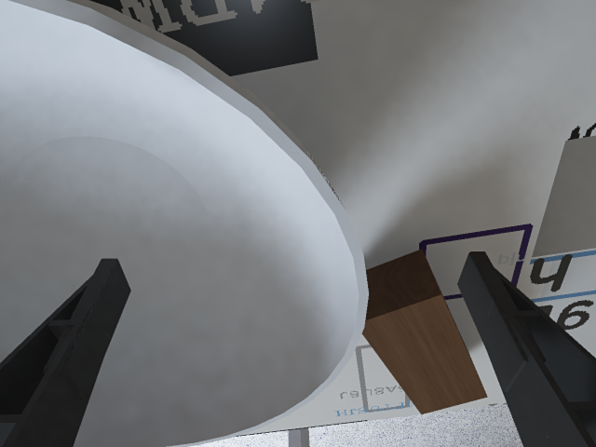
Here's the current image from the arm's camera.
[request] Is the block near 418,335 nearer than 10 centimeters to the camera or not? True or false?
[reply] false
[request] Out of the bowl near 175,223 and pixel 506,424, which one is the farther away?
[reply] Of the pair the bowl near 175,223 and pixel 506,424, the one farther out is pixel 506,424.
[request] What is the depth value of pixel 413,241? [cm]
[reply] Measured from the camera, pixel 413,241 is 18.3 centimeters away.
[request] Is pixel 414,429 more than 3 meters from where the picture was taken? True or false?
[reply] false
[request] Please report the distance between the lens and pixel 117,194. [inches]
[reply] In camera coordinates, pixel 117,194 has a depth of 6.1 inches.
